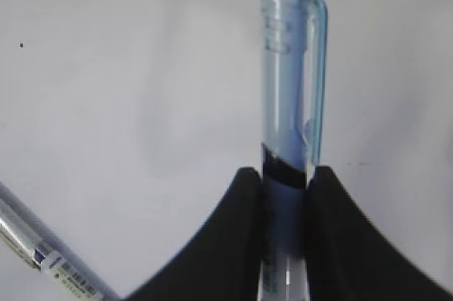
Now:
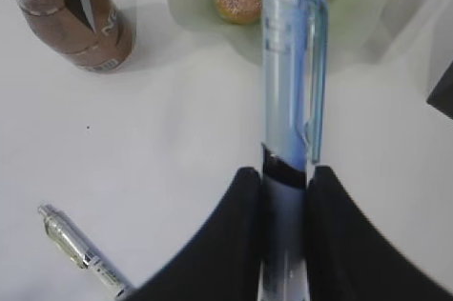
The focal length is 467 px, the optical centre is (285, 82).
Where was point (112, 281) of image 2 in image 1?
[78, 292]
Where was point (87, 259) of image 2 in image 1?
[39, 257]
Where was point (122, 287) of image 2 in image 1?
[98, 298]
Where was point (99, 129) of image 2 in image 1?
[37, 49]
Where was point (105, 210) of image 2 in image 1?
[61, 179]
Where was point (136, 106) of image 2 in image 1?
[93, 9]
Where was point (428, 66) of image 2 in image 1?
out of view
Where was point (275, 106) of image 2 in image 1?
moved
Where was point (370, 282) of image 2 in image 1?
on the gripper
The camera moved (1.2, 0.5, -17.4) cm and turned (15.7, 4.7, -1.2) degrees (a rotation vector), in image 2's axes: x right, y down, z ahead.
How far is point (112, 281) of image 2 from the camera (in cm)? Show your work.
In image 1: (78, 292)
Lens distortion: small
Corrected for the turn = (78, 292) rotated by (-15.7, -4.7, 1.2) degrees = (-23, 482)
Shift in y = 482 - 281 = 201 px
Pixels from centre = 482 - 82 = 400 px
Depth = (focal length * move down - pixels from centre * move ahead) / shift = (467 * 0.5 - 400 * (-17.4)) / 201 = (233.5 - (-6960)) / 201 = 7193.5 / 201 = 35.8 cm
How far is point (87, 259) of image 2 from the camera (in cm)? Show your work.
In image 1: (39, 257)
Lens distortion: small
Corrected for the turn = (39, 257) rotated by (-15.7, -4.7, 1.2) degrees = (-65, 433)
Shift in y = 433 - 259 = 174 px
Pixels from centre = 433 - 82 = 351 px
Depth = (focal length * move down - pixels from centre * move ahead) / shift = (467 * 0.5 - 351 * (-17.4)) / 174 = (233.5 - (-6107.4)) / 174 = 6340.9 / 174 = 36.4 cm
